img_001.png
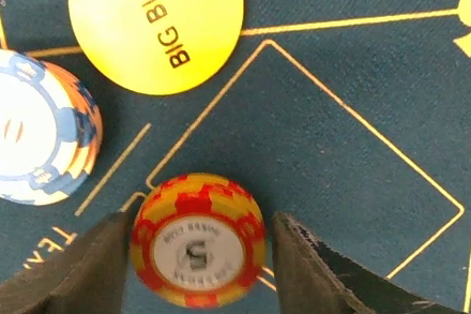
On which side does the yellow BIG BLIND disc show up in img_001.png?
Left

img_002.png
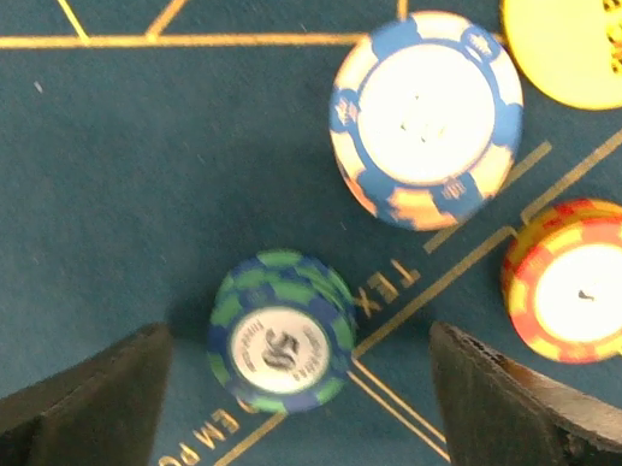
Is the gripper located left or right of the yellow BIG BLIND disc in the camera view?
Left

